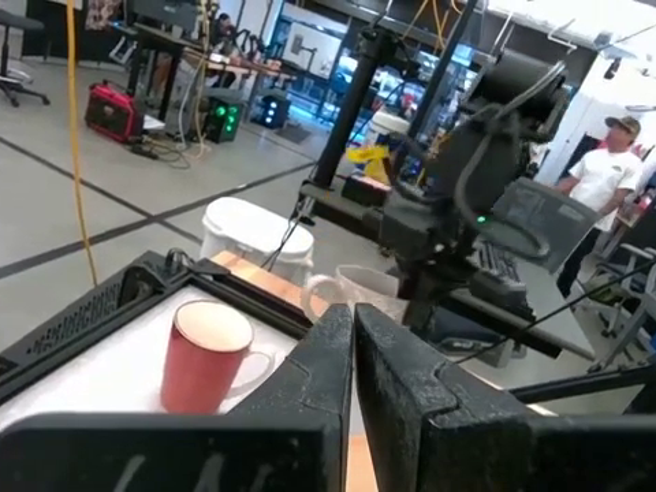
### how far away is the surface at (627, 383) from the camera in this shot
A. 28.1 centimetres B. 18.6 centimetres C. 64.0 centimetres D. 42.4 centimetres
C.

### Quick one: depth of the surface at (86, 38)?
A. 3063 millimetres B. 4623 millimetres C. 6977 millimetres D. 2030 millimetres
B.

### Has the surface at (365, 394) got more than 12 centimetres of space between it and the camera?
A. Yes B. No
B.

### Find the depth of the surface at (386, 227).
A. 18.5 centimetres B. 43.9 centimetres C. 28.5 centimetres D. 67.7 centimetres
B.

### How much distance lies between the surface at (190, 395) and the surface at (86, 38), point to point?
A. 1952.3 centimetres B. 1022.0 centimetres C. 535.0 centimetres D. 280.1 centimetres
C.

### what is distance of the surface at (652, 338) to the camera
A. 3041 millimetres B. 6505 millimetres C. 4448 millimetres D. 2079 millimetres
A.

